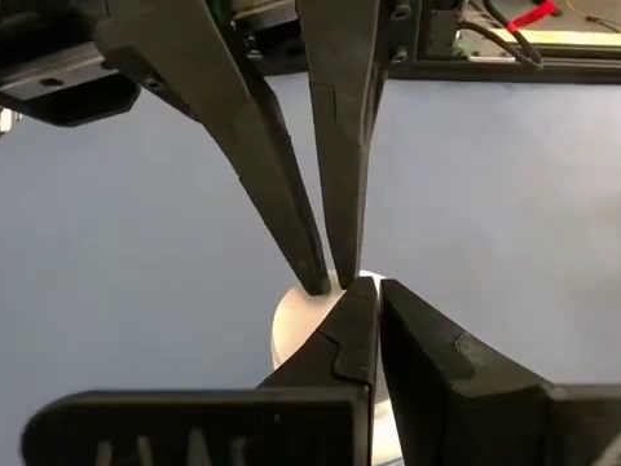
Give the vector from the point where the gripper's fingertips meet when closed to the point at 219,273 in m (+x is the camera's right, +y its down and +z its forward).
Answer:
(-0.061, 0.000, 0.089)

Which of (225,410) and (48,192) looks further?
(48,192)

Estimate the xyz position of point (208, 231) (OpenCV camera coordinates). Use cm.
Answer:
(-5.0, -0.1, 21.7)

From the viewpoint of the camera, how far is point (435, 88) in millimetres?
324

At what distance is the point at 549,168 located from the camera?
25.2 cm

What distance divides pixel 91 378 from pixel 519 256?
0.194 m

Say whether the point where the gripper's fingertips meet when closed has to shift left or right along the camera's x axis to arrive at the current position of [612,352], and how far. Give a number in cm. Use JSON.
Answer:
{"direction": "right", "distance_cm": 10.6}

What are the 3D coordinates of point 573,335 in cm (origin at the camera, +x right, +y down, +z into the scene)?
(11.2, 4.4, 17.1)

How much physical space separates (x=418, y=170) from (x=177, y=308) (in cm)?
15.6

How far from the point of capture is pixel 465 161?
258mm

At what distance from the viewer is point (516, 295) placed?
186 millimetres

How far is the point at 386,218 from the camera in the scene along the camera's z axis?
22.2 centimetres

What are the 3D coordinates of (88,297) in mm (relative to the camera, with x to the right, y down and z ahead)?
(-95, 27, 189)

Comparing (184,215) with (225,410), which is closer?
(225,410)

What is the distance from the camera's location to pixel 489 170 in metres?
0.251

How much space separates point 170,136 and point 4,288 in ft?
0.418

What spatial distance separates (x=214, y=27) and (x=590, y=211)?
226 millimetres

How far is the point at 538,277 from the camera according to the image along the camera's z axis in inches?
7.61

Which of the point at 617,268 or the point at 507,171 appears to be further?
the point at 507,171

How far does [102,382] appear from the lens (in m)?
0.160

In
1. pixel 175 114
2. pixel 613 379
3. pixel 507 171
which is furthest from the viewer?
pixel 175 114

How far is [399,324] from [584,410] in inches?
1.94

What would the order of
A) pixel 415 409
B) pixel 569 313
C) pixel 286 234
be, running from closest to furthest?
pixel 415 409 < pixel 286 234 < pixel 569 313

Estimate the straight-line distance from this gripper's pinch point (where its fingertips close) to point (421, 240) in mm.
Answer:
111

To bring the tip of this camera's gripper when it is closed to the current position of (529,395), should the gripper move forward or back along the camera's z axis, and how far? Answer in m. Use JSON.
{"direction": "back", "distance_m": 0.069}

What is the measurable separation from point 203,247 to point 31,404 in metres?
0.089

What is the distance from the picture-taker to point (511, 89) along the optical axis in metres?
0.323
